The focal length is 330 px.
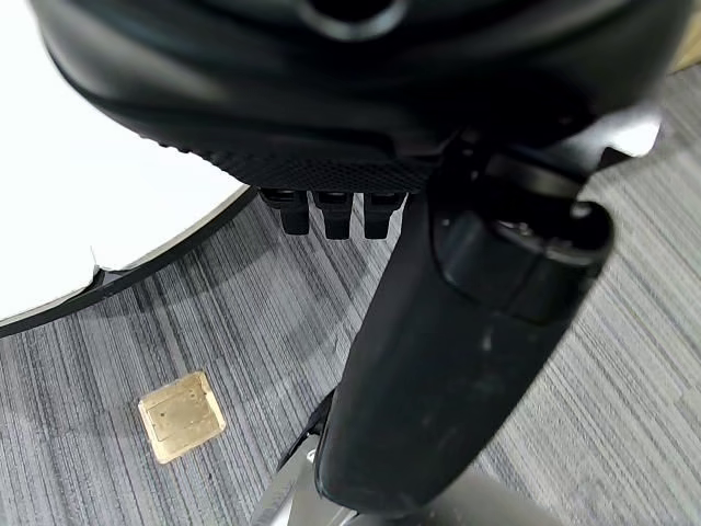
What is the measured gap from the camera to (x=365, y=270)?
0.69 metres

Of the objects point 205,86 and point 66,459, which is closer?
point 205,86

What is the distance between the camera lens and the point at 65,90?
23.9cm

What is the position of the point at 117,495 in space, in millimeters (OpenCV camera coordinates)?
(-399, 350, 524)

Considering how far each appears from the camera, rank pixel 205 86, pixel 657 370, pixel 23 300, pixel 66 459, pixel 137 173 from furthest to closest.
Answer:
pixel 657 370
pixel 66 459
pixel 137 173
pixel 23 300
pixel 205 86

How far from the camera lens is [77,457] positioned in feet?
1.76

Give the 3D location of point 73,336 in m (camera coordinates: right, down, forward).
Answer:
(-0.534, 0.110, 0.600)

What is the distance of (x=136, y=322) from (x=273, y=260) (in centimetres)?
27.2

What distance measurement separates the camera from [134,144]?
12.08 inches

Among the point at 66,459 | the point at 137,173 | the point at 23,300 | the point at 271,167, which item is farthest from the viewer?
the point at 66,459

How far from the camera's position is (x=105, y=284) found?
0.28m

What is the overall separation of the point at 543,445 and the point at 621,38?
70.9 centimetres

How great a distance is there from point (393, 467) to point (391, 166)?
68 mm

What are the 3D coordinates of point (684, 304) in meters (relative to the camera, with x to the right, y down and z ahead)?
(0.686, 0.060, 0.719)

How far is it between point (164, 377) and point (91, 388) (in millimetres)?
122

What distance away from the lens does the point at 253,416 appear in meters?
0.58

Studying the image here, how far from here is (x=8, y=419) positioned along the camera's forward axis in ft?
1.79

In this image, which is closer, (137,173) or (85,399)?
(137,173)

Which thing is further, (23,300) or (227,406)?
(227,406)

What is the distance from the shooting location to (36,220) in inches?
11.49

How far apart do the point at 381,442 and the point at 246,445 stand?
23.09 inches

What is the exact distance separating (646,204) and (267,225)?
0.90 m

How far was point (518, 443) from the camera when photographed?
0.60 m
